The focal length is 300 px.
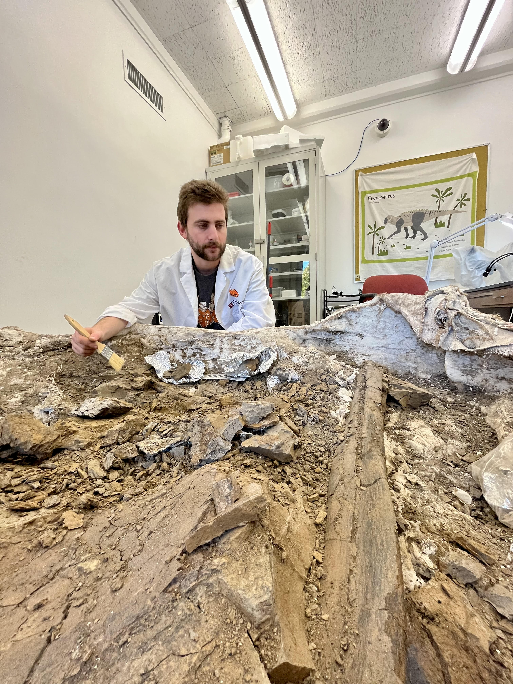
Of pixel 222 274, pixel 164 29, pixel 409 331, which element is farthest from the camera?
pixel 164 29

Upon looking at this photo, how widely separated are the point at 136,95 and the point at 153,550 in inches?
125

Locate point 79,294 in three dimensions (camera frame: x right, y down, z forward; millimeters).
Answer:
(-1158, -314, 1942)

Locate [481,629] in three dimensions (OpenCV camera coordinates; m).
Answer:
(0.27, 0.35, 0.36)

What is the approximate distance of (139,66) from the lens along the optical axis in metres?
2.44

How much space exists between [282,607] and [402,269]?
3571 millimetres

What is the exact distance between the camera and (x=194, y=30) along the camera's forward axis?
8.25 ft

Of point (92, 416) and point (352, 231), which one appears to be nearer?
point (92, 416)

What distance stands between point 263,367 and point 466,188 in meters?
3.42

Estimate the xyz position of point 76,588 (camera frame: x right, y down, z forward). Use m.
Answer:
(-0.23, 0.32, 0.39)

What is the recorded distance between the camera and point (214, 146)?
3.43 m

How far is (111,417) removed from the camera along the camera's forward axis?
0.82m

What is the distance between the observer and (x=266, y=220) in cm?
323

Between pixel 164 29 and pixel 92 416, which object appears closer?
pixel 92 416

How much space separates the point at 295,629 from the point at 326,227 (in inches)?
148

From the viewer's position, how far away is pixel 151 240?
261 centimetres

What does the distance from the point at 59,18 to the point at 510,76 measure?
397cm

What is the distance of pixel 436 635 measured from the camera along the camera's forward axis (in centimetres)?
36

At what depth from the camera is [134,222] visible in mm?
2414

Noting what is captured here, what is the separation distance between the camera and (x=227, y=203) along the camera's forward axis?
1.89m

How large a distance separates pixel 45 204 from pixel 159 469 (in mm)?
1852

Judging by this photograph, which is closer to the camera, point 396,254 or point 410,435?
point 410,435

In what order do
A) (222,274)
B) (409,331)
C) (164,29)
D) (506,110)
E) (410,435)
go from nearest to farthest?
(410,435) → (409,331) → (222,274) → (164,29) → (506,110)
